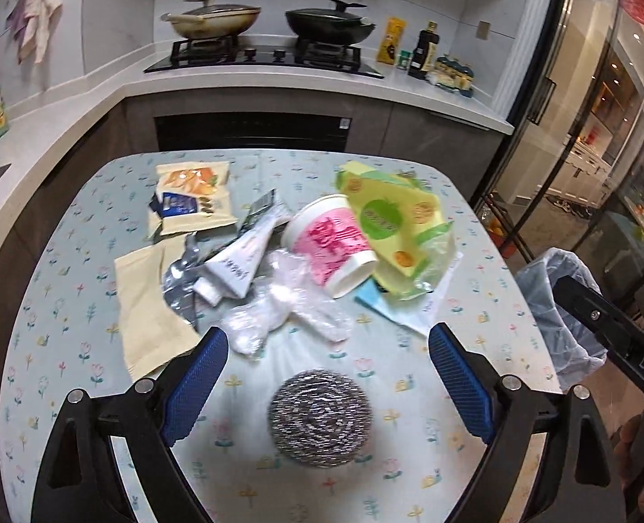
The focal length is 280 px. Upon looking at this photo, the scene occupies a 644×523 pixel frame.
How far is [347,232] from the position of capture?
0.263m

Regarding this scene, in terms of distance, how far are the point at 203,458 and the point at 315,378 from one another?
0.387 feet

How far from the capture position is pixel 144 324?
197 mm

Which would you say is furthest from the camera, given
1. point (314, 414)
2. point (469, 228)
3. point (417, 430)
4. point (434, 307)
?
point (469, 228)

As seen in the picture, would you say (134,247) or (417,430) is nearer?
(417,430)

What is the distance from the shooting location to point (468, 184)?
1034 millimetres

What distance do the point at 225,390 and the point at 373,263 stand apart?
176mm

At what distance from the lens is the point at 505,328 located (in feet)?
0.929

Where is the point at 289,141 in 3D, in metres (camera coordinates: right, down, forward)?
(-0.099, -0.363, 0.786)

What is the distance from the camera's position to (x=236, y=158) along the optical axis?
425 mm

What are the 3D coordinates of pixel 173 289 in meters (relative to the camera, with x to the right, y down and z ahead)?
(-0.133, 0.026, 0.224)

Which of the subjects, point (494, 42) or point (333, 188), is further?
point (494, 42)

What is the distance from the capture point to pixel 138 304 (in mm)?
204

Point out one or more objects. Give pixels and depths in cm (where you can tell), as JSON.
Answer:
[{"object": "yellow-green snack bag", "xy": [388, 222], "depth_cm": 27.5}, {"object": "flower-print worktop", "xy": [78, 272]}, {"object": "cream paper bag", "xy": [151, 308], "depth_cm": 20.1}, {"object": "steel wool scrubber", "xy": [318, 419], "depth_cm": 17.7}, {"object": "clear plastic wrap", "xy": [289, 303]}, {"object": "orange snack packet", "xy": [192, 198], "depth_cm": 31.4}]

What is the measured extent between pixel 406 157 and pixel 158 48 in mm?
1201

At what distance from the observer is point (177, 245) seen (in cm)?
27.1

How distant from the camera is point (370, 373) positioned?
9.28 inches

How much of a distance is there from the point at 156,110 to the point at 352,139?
61.1cm
